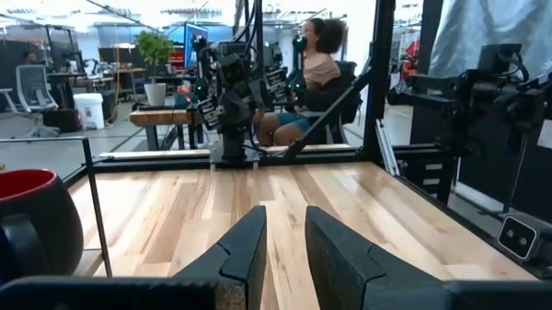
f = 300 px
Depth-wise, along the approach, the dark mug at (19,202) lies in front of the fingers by 4.2 inches.
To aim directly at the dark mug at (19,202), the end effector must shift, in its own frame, down.
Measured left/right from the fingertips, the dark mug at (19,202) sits 7.8 inches left.
